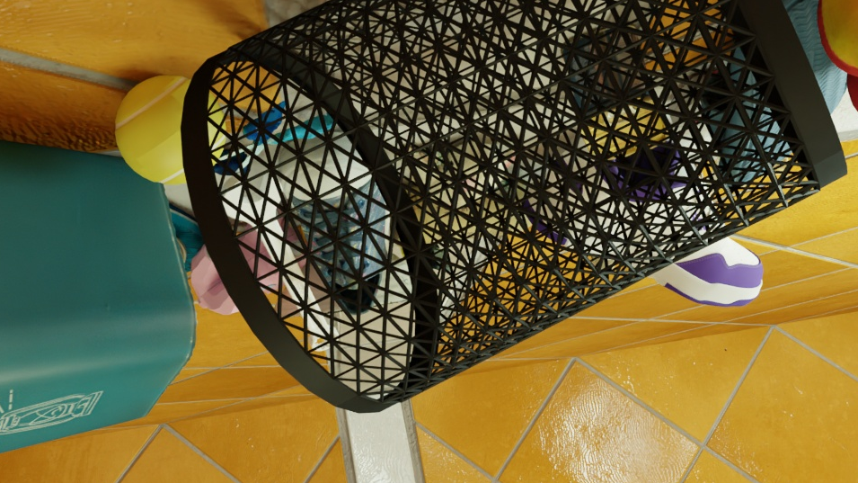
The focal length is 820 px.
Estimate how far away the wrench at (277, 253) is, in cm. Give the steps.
Opposite edges: (254, 179), (327, 356)
Actual size across the view ≈ 16.4 cm
Apparent size = √((327 − 254)² + (356 − 179)²) = 191 px
Depth = focal length × actual size ÷ apparent size = 820 × 16.4 ÷ 191 = 70.4 cm
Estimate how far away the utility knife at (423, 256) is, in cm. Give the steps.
Opposite edges: (405, 259), (449, 254)
Actual size across the view ≈ 4.4 cm
Apparent size = √((449 − 405)² + (259 − 254)²) = 44 px
Depth = focal length × actual size ÷ apparent size = 820 × 4.4 ÷ 44 = 82.0 cm
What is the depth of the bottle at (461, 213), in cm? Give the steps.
Opposite edges: (410, 207), (523, 196)
Actual size across the view ≈ 10.6 cm
Apparent size = √((523 − 410)² + (207 − 196)²) = 114 px
Depth = focal length × actual size ÷ apparent size = 820 × 10.6 ÷ 114 = 76.2 cm
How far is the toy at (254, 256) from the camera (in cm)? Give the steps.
Opposite edges: (193, 292), (296, 234)
Actual size across the view ≈ 11.3 cm
Apparent size = √((296 − 193)² + (292 − 234)²) = 118 px
Depth = focal length × actual size ÷ apparent size = 820 × 11.3 ÷ 118 = 78.5 cm
